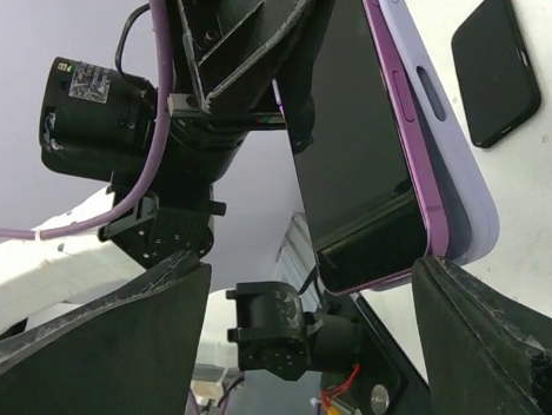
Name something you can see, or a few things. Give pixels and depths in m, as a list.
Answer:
- phone (353, 151): 0.173 m

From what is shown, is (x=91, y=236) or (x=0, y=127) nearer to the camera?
(x=91, y=236)

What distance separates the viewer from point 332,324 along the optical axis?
554 millimetres

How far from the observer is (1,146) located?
2.267 ft

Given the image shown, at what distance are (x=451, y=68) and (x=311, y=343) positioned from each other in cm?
32.6

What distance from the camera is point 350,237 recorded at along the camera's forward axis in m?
0.180

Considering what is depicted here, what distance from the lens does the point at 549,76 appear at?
40.3 cm

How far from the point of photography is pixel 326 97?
0.613 feet

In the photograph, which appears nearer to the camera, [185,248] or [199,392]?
[185,248]

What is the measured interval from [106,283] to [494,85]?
0.373 meters

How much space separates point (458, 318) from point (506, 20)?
43.5cm

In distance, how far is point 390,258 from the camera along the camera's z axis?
16.0 cm

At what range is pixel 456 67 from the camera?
50.8 cm

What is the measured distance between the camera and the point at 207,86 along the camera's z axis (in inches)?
9.32

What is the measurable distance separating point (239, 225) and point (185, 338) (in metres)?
0.696

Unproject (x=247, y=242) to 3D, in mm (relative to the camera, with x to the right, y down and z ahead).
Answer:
(-43, 56, 838)

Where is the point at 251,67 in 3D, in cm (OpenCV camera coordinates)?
(-1.0, -5.8, 21.4)

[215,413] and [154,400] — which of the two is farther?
[215,413]
